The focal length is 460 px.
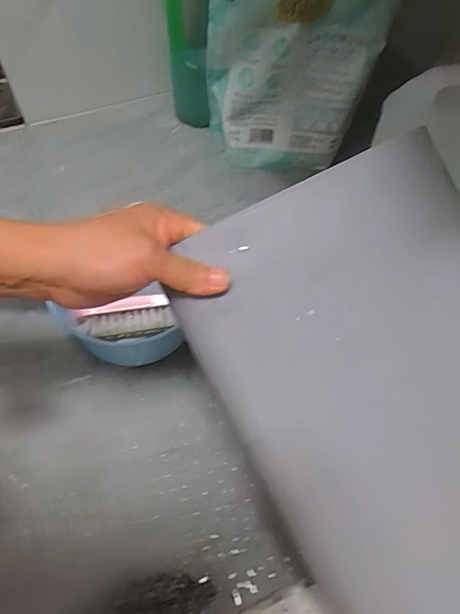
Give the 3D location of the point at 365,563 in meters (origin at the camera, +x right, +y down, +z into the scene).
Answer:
(0.087, 0.164, 0.307)

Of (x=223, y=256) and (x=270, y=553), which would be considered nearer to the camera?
(x=223, y=256)

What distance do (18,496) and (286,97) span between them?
55.9 centimetres

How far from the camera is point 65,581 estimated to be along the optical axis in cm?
41.6

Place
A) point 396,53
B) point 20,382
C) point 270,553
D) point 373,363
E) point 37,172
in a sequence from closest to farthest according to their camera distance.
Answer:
point 373,363, point 270,553, point 20,382, point 396,53, point 37,172

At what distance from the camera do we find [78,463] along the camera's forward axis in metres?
0.47

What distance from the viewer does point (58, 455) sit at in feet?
1.56

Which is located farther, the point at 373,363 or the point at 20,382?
the point at 20,382

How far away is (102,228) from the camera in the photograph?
0.27 meters

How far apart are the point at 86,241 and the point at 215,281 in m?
0.08

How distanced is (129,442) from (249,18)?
49.1cm

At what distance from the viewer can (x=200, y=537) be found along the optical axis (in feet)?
1.42

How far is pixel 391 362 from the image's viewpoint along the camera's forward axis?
0.31m

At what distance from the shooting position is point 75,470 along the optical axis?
1.530 feet

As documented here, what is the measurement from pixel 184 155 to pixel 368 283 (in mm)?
479

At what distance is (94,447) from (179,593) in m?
0.16

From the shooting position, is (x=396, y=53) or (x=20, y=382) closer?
(x=20, y=382)

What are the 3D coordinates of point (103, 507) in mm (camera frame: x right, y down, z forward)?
(-119, 188, 448)

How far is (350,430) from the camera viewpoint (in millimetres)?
316

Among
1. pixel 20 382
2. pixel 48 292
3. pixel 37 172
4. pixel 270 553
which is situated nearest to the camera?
pixel 48 292

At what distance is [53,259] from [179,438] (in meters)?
0.27

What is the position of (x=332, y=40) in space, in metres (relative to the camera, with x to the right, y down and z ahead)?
(0.126, -0.328, 0.555)

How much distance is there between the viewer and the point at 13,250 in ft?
0.85
